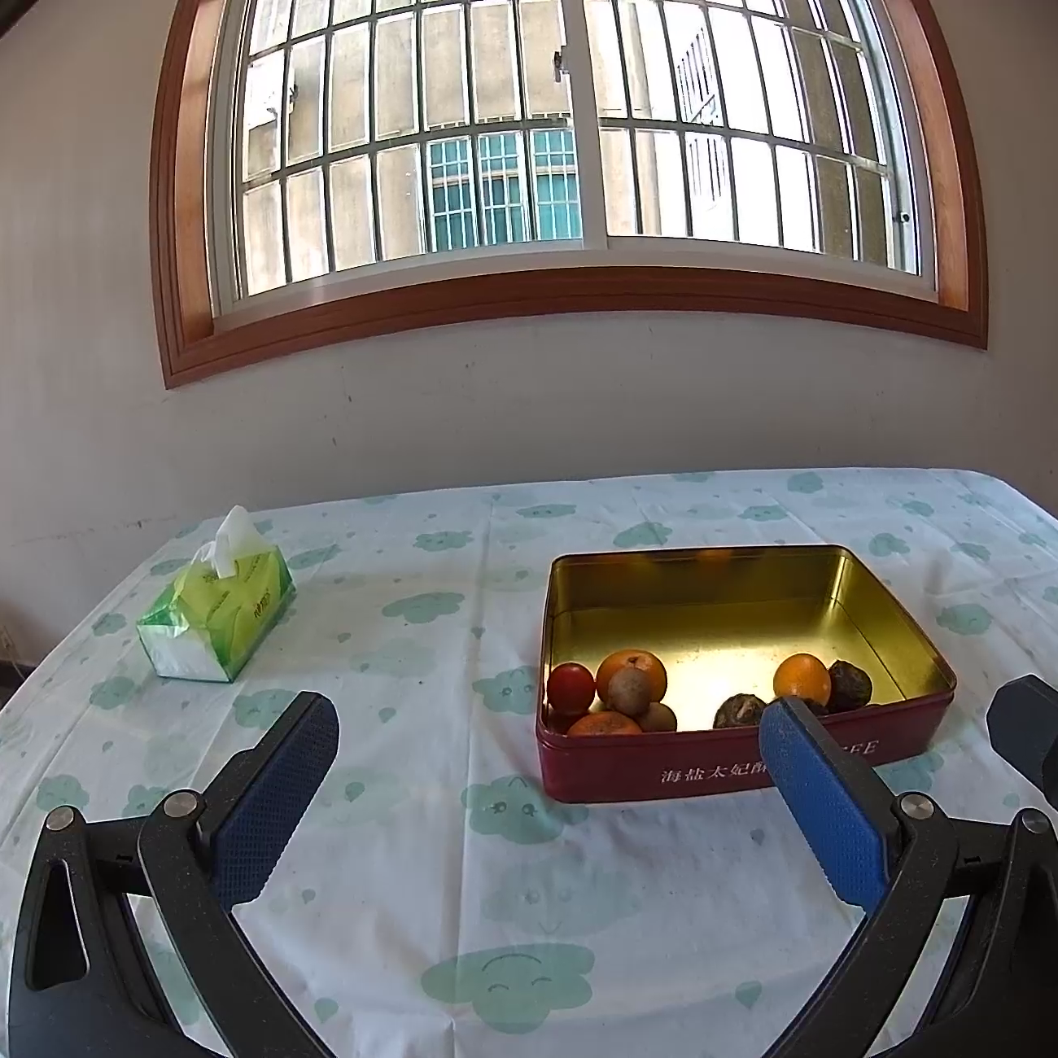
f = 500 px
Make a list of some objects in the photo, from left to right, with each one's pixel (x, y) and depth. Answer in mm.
green tissue pack: [215, 613]; 325 mm
red tomato: [570, 686]; 282 mm
orange fruit: [605, 722]; 245 mm
brown round fruit: [630, 692]; 253 mm
orange fruit: [645, 661]; 285 mm
brown round fruit: [658, 718]; 257 mm
red metal tin box: [721, 622]; 364 mm
brown round fruit: [741, 710]; 250 mm
orange fruit: [804, 675]; 262 mm
brown round fruit: [851, 686]; 257 mm

